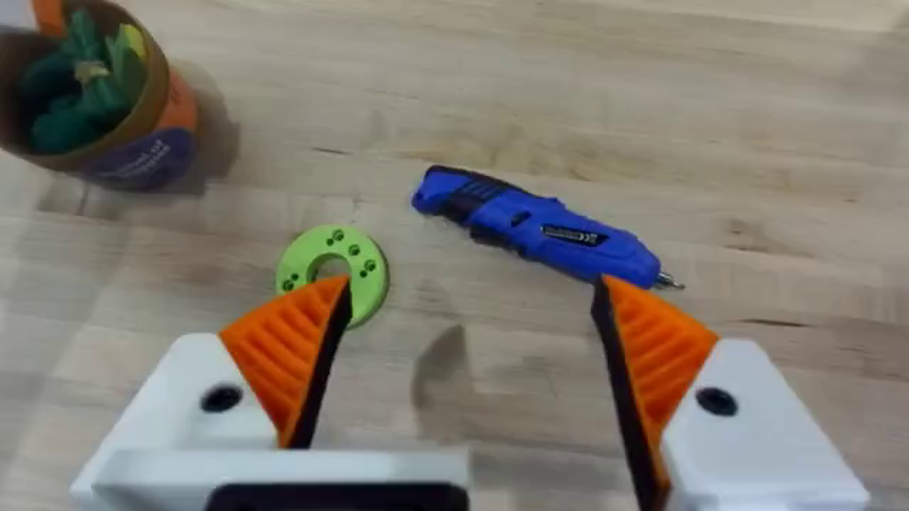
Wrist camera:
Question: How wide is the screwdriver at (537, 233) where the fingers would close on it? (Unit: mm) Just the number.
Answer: 53

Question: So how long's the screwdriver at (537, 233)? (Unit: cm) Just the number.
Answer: 21.6

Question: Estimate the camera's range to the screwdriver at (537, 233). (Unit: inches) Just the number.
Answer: 15.8

